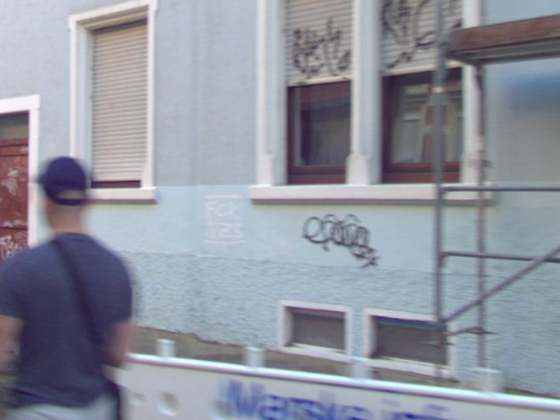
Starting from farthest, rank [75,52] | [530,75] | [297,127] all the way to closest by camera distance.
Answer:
[75,52] → [297,127] → [530,75]

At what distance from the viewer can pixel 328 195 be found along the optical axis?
7.37 meters

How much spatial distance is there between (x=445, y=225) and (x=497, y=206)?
439mm

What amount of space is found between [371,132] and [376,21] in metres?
0.94

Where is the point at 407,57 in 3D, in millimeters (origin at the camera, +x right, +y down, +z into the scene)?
(1076, -1276, 7128)

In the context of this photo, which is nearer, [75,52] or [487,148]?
[487,148]

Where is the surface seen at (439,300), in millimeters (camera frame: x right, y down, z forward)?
(1263, 701, 6787)

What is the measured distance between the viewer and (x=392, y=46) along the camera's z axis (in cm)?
721

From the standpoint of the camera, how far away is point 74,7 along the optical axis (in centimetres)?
972

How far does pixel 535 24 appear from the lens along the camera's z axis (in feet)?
18.0

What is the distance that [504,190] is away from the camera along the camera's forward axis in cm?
648

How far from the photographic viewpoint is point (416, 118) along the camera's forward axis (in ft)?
24.9

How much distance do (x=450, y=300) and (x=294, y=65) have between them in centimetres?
260

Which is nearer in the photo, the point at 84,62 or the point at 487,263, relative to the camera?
the point at 487,263

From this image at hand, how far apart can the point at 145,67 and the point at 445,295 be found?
442cm

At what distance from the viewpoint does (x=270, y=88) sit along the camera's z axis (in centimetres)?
778

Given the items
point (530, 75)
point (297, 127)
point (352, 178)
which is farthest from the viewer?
point (297, 127)

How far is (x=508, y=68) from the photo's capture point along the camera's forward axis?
644 cm

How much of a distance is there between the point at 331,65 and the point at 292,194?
120cm

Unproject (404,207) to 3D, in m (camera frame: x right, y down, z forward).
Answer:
(1.02, -0.03, 6.97)

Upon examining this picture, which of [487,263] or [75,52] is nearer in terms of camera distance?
[487,263]

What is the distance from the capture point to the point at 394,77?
766 centimetres

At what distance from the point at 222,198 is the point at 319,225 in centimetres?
117
